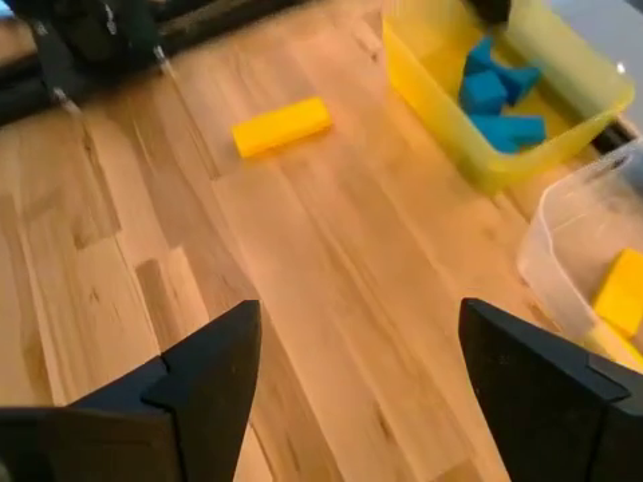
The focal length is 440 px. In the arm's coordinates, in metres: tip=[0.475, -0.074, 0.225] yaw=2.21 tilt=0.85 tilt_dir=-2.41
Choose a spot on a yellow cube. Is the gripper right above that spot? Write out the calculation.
Yellow cube: at (632, 280)
Where the gripper would land: (374, 416)
Error right in the image ≈ 0.192 m
Error up in the image ≈ 0.088 m
Image right, in the arm's axes = (cos(yaw), sin(yaw)) = (cos(2.21), sin(2.21)) = (-0.597, 0.803)
Image up, in the arm's axes = (-sin(yaw), cos(yaw)) = (-0.803, -0.597)
Move = error right × image right + error up × image up = 0.192 × (-0.597, 0.803) + 0.088 × (-0.803, -0.597) = (-0.185, 0.102) m
New position = tip + move = (0.475, -0.074) + (-0.185, 0.102) = (0.290, 0.028) m
Distance to move = √((-0.185)² + 0.102²) = 0.211 m
Lined up (within 0.02 m)? 0.211 ≥ 0.02, so no
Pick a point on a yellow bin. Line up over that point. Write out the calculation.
Yellow bin: at (582, 94)
Where the gripper would land: (374, 416)
Error right in the image ≈ 0.195 m
Error up in the image ≈ 0.256 m
Image right, in the arm's axes = (cos(yaw), sin(yaw)) = (cos(2.21), sin(2.21)) = (-0.597, 0.803)
Image up, in the arm's axes = (-sin(yaw), cos(yaw)) = (-0.803, -0.597)
Move = error right × image right + error up × image up = 0.195 × (-0.597, 0.803) + 0.256 × (-0.803, -0.597) = (-0.322, 0.004) m
New position = tip + move = (0.475, -0.074) + (-0.322, 0.004) = (0.153, -0.070) m
Distance to move = √((-0.322)² + 0.004²) = 0.322 m
Lined up before the move (within 0.02 m)? 0.322 ≥ 0.02, so no
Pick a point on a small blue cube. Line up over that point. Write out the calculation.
Small blue cube: at (484, 91)
Where the gripper would land: (374, 416)
Error right in the image ≈ 0.113 m
Error up in the image ≈ 0.266 m
Image right, in the arm's axes = (cos(yaw), sin(yaw)) = (cos(2.21), sin(2.21)) = (-0.597, 0.803)
Image up, in the arm's axes = (-sin(yaw), cos(yaw)) = (-0.803, -0.597)
Move = error right × image right + error up × image up = 0.113 × (-0.597, 0.803) + 0.266 × (-0.803, -0.597) = (-0.281, -0.068) m
New position = tip + move = (0.475, -0.074) + (-0.281, -0.068) = (0.194, -0.142) m
Distance to move = √((-0.281)² + (-0.068)²) = 0.289 m
Lined up before the move (within 0.02 m)? 0.289 ≥ 0.02, so no
